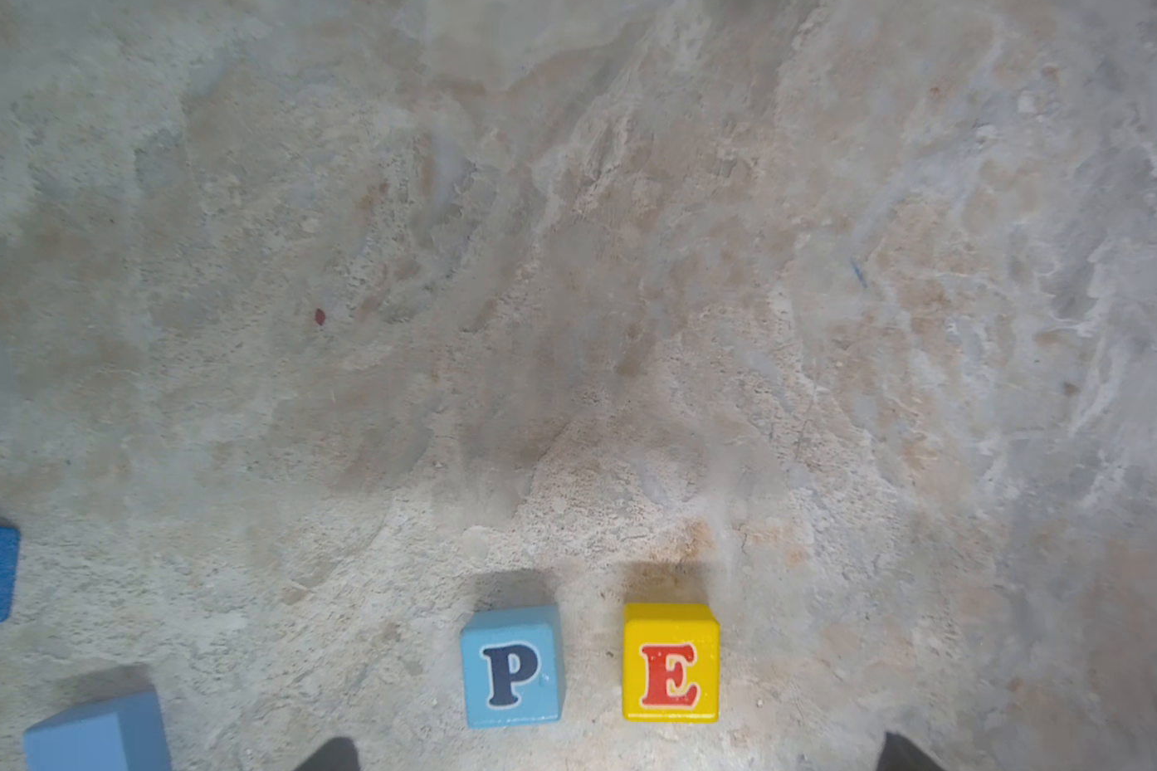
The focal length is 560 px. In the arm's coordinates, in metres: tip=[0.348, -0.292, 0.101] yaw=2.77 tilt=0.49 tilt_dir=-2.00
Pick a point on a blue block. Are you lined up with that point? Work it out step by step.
Blue block: pixel (99, 750)
Spot straight below the gripper: (619, 614)
Gap right in the picture ~ -0.157 m
Gap up in the picture ~ -0.037 m
Picture right, in the arm's axes = (cos(yaw), sin(yaw)) = (cos(2.77), sin(2.77)) = (-0.932, 0.363)
Picture up, in the arm's axes = (-sin(yaw), cos(yaw)) = (-0.363, -0.932)
Move = gap right * picture right + gap up * picture up = -0.157 * (-0.932, 0.363) + (-0.037) * (-0.363, -0.932) = (0.160, -0.023) m
Goal = tip + move = (0.348, -0.292) + (0.160, -0.023) = (0.508, -0.315) m
Length of the move = sqrt(0.160**2 + (-0.023)**2) = 0.162 m
Lined up (within 0.02 m)? 0.162 >= 0.02, so no
